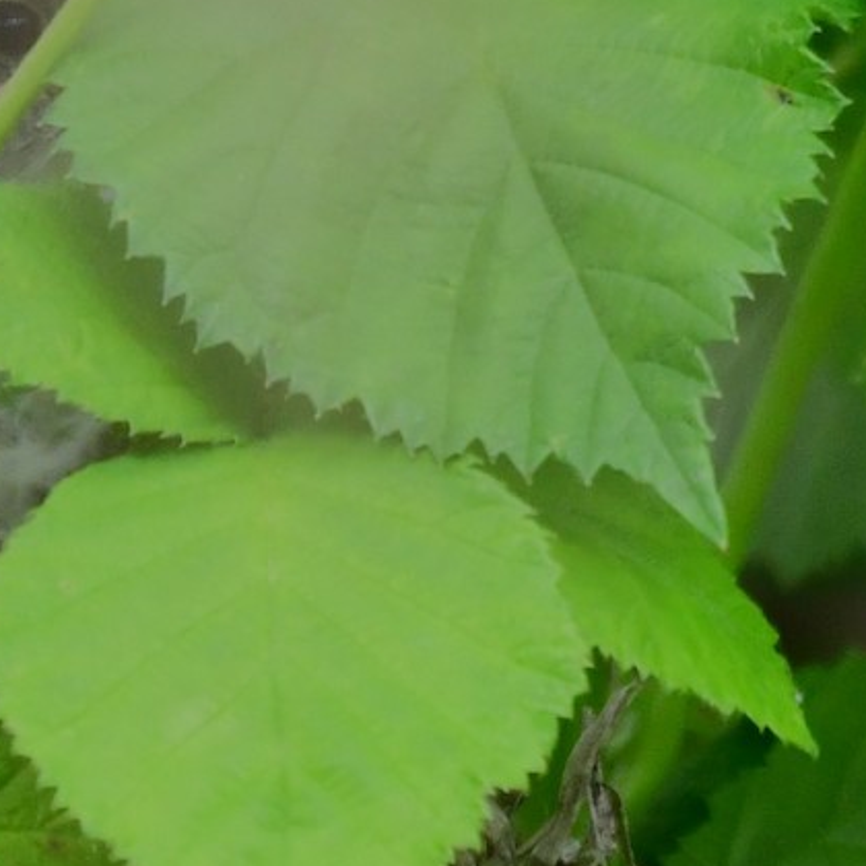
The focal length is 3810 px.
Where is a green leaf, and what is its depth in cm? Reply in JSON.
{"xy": [462, 157], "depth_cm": 42.3}
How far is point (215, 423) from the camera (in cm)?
41.8
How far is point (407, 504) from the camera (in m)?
0.404
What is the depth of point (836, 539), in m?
0.634
